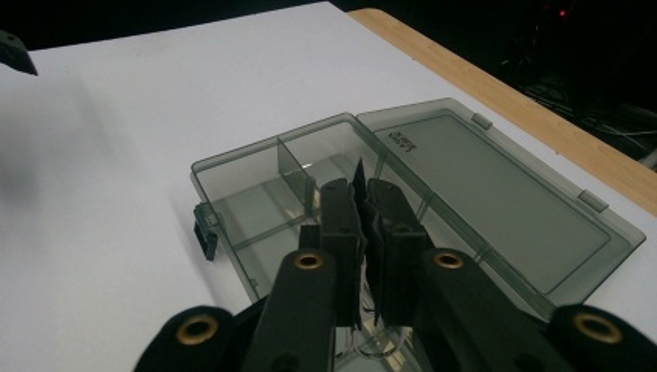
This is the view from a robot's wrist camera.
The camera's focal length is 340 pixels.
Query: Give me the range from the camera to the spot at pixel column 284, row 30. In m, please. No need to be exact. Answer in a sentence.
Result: The camera sees the spot at pixel column 284, row 30 at a depth of 0.45 m.
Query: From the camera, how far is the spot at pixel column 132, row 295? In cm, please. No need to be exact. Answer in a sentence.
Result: Relative to the camera, the spot at pixel column 132, row 295 sits at a depth of 20 cm.
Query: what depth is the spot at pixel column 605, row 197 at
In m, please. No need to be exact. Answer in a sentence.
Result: Seen from the camera, the spot at pixel column 605, row 197 lies at a depth of 0.29 m.
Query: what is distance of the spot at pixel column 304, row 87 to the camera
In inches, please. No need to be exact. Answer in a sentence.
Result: The camera is separated from the spot at pixel column 304, row 87 by 14 in.
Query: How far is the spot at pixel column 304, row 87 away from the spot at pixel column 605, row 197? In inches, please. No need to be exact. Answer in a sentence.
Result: The real-world distance between the spot at pixel column 304, row 87 and the spot at pixel column 605, row 197 is approximately 12 in.
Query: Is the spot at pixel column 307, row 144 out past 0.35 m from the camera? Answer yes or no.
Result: no
